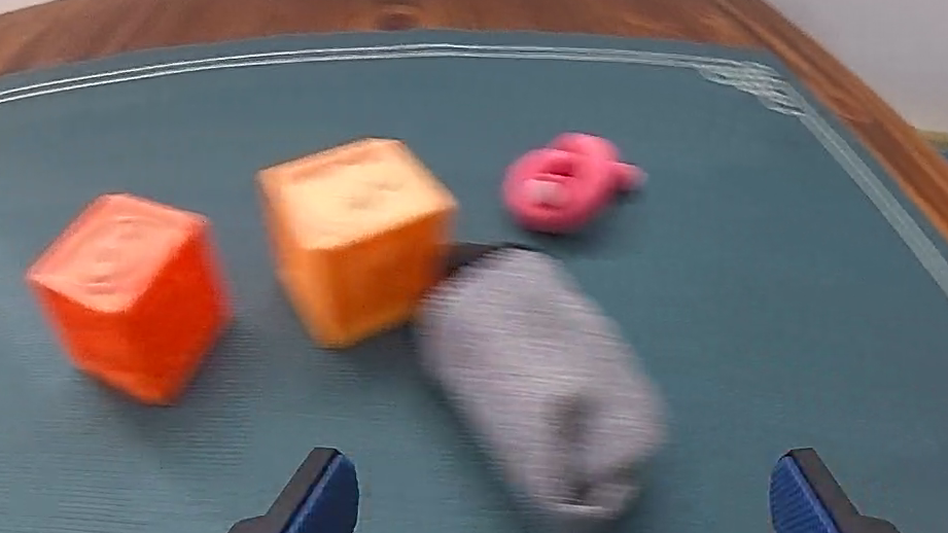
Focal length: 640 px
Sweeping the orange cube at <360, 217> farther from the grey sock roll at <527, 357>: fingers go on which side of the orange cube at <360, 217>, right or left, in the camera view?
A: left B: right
B
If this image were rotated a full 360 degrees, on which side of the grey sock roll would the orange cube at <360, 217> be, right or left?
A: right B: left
B
